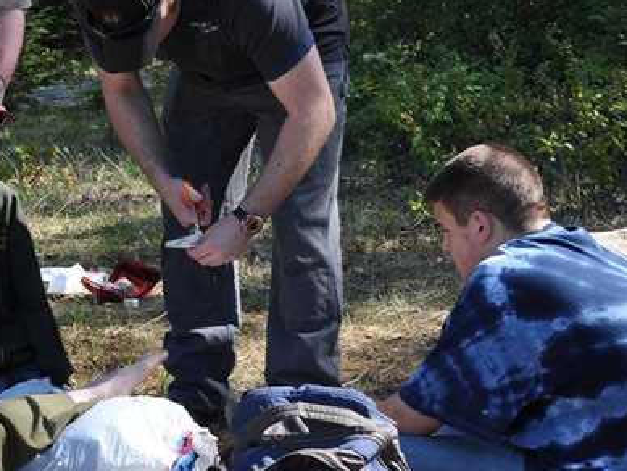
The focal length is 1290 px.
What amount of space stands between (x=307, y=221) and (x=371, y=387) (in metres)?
1.18

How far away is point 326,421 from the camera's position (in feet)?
10.5

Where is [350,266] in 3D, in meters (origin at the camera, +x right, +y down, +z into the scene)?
(0.20, 0.17, 7.25)

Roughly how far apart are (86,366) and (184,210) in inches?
61.9

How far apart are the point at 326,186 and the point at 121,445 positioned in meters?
1.13

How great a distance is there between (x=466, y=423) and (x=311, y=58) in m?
1.25

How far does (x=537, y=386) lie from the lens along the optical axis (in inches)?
127

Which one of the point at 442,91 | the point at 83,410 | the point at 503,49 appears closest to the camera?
the point at 83,410

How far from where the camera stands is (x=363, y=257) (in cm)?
745

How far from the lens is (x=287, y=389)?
10.9ft

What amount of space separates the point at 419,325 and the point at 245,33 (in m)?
2.48

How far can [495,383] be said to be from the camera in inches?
128

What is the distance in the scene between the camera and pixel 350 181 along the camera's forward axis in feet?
31.8

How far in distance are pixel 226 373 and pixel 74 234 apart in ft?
11.9

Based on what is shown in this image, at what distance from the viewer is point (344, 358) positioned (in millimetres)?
5598

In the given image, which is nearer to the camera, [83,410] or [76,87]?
[83,410]

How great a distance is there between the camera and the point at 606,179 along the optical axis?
7577 millimetres

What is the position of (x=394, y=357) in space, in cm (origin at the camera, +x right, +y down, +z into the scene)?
(34, 52, 560)

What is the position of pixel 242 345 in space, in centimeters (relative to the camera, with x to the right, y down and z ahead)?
(-32, 50, 585)

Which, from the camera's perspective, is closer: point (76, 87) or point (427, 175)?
point (427, 175)

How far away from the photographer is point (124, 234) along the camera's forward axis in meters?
8.10

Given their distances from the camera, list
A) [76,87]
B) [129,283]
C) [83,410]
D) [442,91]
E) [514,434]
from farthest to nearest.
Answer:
[76,87], [442,91], [129,283], [83,410], [514,434]
